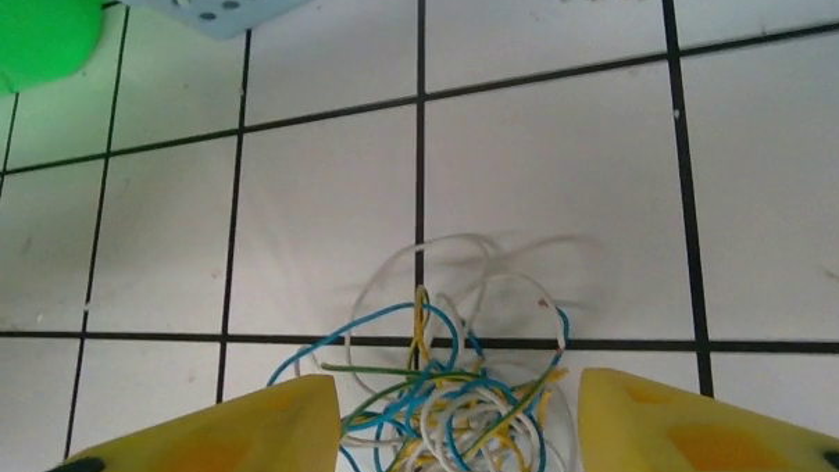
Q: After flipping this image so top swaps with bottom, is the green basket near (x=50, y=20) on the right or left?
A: Left
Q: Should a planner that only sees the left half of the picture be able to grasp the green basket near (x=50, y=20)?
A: Yes
